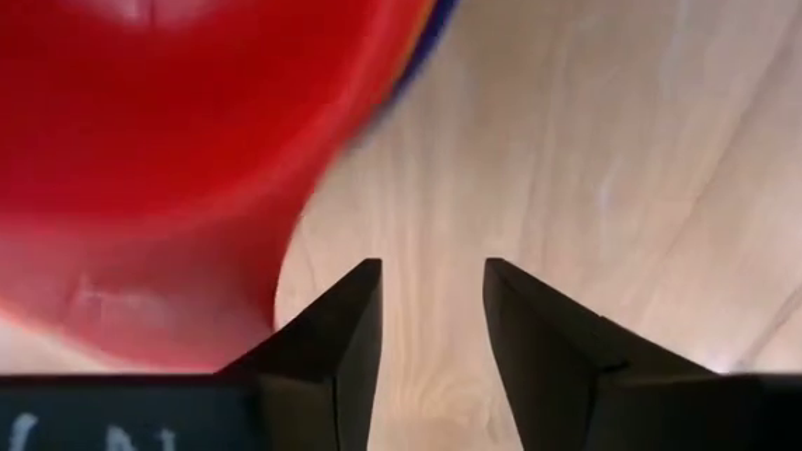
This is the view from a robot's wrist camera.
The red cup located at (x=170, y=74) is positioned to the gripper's left.
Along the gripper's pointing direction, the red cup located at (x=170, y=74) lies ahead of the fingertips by 8 mm.
